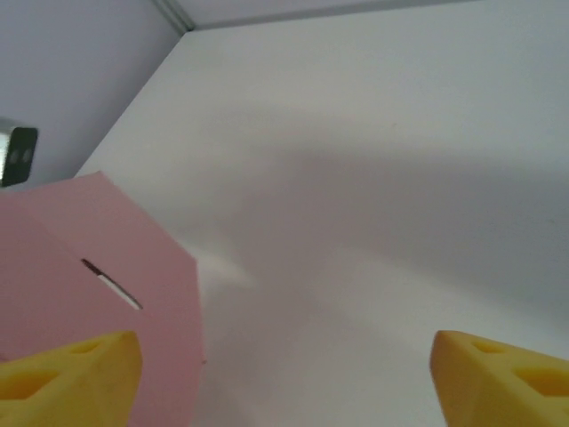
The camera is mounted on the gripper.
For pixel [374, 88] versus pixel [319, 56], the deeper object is pixel [319, 56].
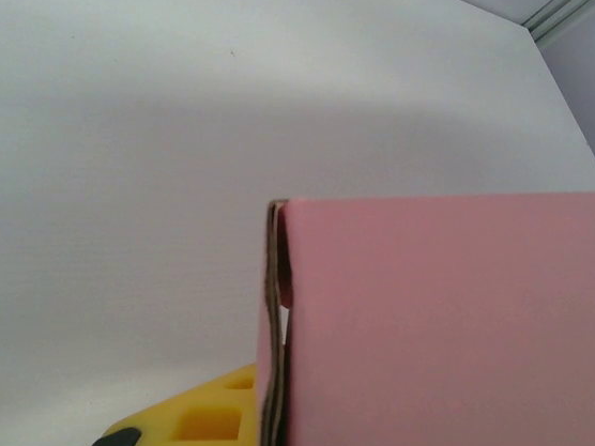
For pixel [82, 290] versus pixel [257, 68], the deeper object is pixel [257, 68].
